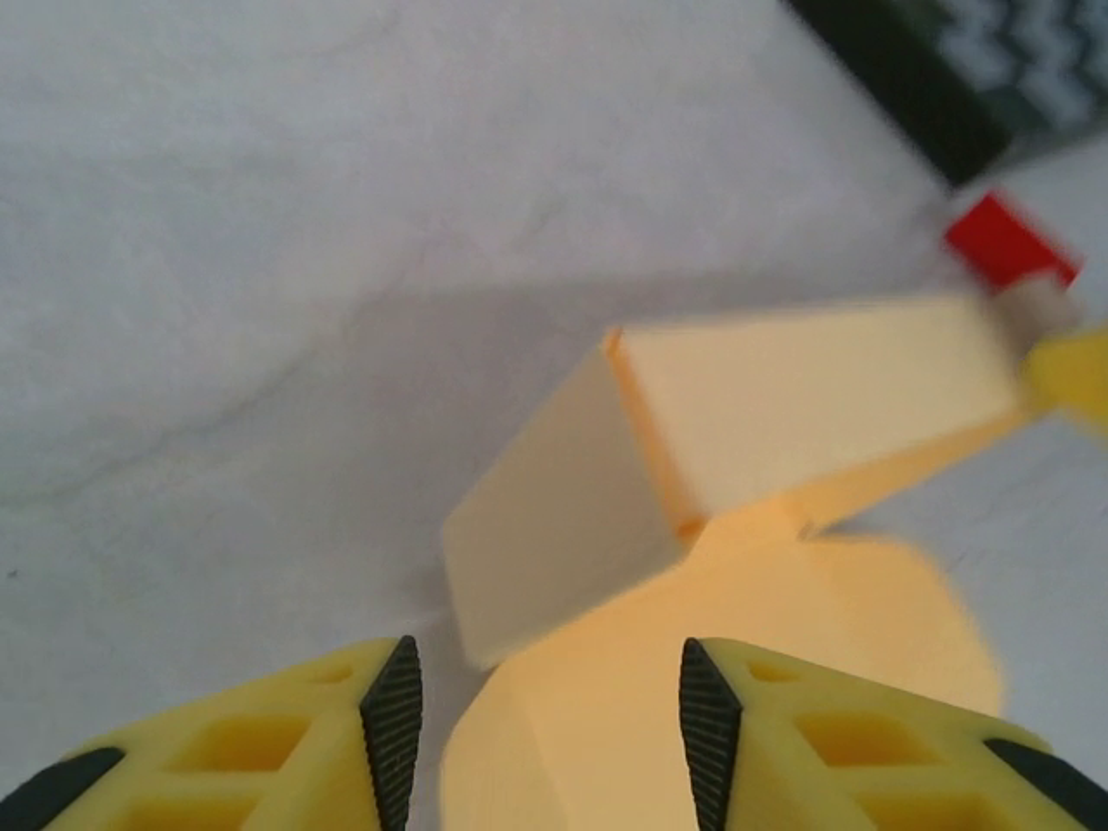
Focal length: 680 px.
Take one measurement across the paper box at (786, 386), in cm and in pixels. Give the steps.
Actual size ≈ 17.8 cm
Edges: (443, 549), (977, 297)
Size in the image = √((977 − 443)² + (549 − 297)²) = 590 px
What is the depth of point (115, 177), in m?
0.27
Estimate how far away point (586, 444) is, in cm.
14.0
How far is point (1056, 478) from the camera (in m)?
0.32
